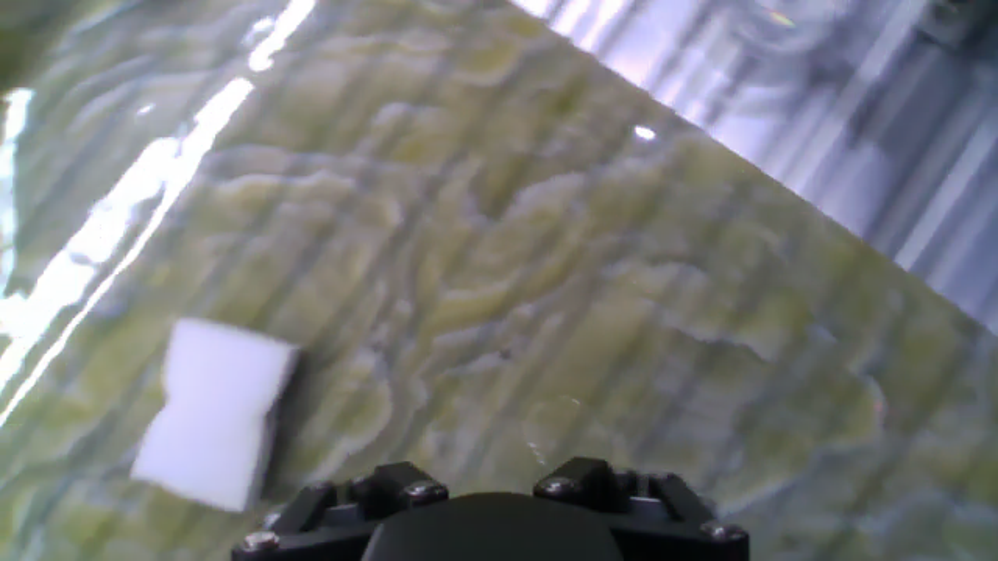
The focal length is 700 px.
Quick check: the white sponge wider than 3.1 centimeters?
Yep.
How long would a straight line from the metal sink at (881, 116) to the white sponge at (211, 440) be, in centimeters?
My estimate is 45.1 centimeters.
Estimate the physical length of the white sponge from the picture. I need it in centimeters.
My estimate is 10.3 centimeters.
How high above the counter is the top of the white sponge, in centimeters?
Its top is 3.2 centimeters up.
